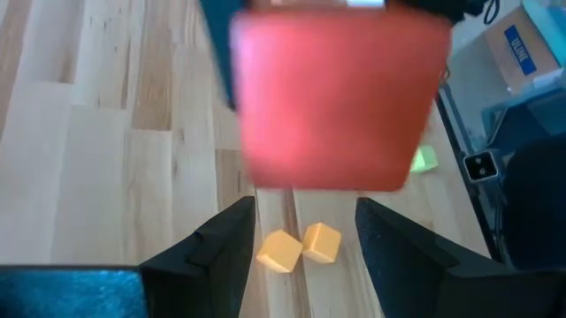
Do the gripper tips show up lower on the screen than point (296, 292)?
No.
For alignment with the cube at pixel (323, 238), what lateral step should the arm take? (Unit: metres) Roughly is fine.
Right: 0.03 m.
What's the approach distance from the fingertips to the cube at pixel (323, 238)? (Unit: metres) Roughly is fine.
0.15 m.
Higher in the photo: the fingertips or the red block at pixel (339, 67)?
The red block at pixel (339, 67).
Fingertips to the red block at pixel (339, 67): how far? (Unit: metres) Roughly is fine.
0.07 m.
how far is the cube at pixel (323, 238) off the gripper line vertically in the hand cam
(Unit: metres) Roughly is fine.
Down: 0.12 m.
